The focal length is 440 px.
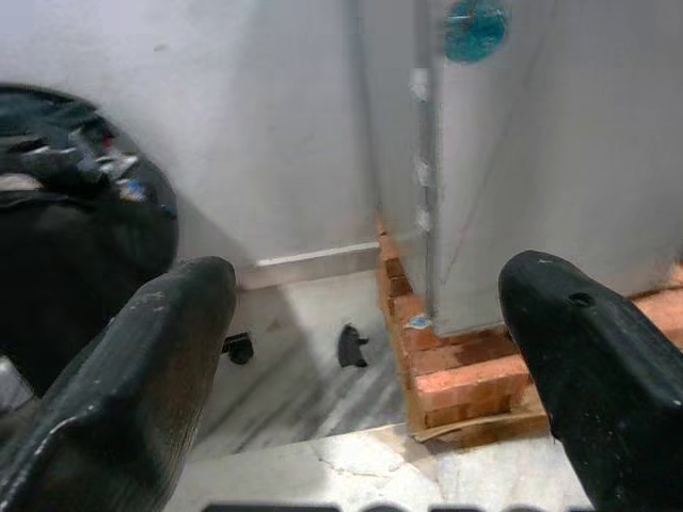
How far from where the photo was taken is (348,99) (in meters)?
0.979

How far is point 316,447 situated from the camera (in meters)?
0.893

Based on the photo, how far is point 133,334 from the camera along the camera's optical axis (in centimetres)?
6.4

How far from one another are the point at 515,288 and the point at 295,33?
932 mm

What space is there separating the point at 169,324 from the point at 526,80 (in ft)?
1.761

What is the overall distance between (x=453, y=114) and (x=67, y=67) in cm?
82.6

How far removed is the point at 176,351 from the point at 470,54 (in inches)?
19.63

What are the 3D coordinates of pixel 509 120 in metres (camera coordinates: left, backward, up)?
(-0.200, -0.527, 0.164)

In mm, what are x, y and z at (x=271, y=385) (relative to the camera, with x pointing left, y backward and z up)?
(172, -1024, -309)

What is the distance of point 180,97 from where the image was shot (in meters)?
0.944

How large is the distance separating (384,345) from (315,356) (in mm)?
173

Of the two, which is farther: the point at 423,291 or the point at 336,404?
the point at 336,404

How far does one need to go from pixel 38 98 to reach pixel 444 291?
33.22 inches

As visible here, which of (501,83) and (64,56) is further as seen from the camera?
(64,56)

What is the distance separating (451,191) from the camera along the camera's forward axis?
1.909 feet

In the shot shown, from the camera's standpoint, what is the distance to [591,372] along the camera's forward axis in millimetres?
68

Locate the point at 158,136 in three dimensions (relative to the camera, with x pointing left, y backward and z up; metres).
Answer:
(0.424, -0.988, 0.270)

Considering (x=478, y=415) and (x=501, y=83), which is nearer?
(x=501, y=83)

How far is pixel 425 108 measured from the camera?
55.7cm

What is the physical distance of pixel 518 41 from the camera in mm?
472

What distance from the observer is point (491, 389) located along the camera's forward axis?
31.76 inches

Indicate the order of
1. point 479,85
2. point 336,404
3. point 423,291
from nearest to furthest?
1. point 479,85
2. point 423,291
3. point 336,404

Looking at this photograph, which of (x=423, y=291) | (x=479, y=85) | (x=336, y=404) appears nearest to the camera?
(x=479, y=85)
